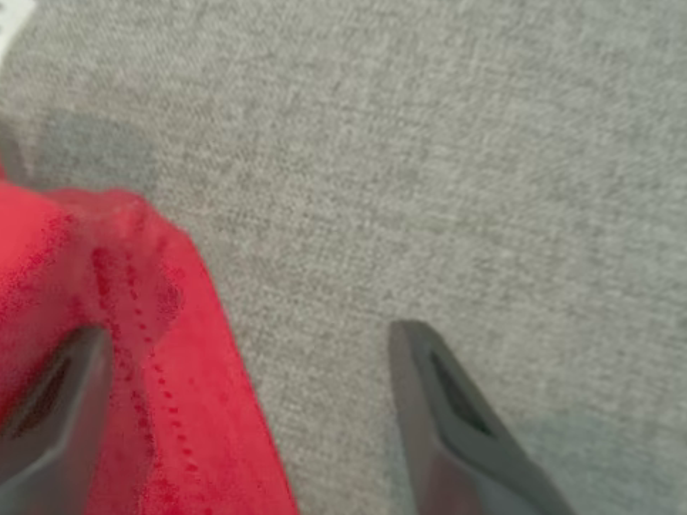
Of the spot at (448, 453) and the spot at (339, 225), the one sitting further away is the spot at (339, 225).
The distance between the lens and the spot at (595, 40) is 4.6in.
In this image, the depth of the spot at (669, 323) is roughly 4.1in.
